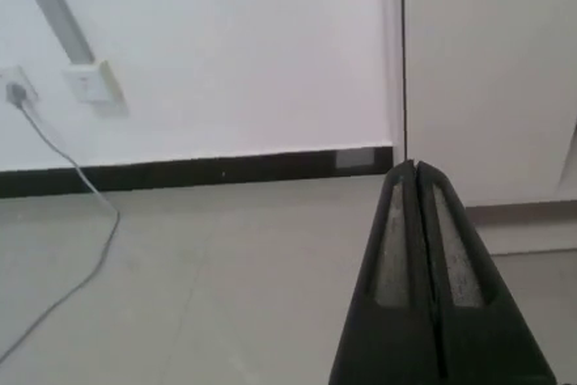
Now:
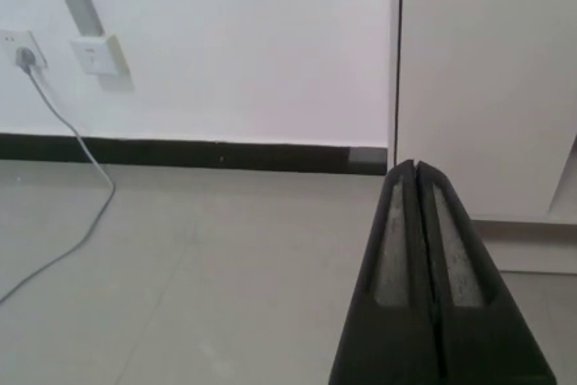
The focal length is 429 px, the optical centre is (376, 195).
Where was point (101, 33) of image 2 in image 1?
[92, 60]
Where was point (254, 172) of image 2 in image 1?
[258, 184]
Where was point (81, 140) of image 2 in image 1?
[80, 171]
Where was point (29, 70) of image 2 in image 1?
[21, 105]
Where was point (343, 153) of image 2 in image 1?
[344, 156]
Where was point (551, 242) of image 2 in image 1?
[559, 221]
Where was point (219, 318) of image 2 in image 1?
[245, 331]
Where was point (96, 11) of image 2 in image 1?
[85, 38]
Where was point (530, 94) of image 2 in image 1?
[532, 77]
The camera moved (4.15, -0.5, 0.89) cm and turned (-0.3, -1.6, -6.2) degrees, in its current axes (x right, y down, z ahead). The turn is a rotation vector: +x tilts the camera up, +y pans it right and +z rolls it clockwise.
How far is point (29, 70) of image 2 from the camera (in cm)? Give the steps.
Match in image 1: (21, 105)
Lens distortion: small
With the camera's turn undone = (21, 105) rotated by (0.3, 1.6, 6.2) degrees = (52, 68)
Disparity in x = 52 - 29 = 23 px
Pixels from centre = 52 - 376 = -324 px
Depth = (focal length × move right - pixels from centre × move ahead) / disparity = (429 × 4.15 - (-324) × 0.89) / 23 = (1780.35 - (-288.36)) / 23 = 2068.71 / 23 = 89.9 cm
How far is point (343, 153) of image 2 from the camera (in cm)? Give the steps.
Match in image 1: (344, 156)
Lens distortion: small
With the camera's turn undone = (344, 156) rotated by (0.3, 1.6, 6.2) degrees = (361, 151)
Disparity in x = 361 - 343 = 18 px
Pixels from centre = 361 - 376 = -15 px
Depth = (focal length × move right - pixels from centre × move ahead) / disparity = (429 × 4.15 - (-15) × 0.89) / 18 = (1780.35 - (-13.35)) / 18 = 1793.7 / 18 = 99.7 cm
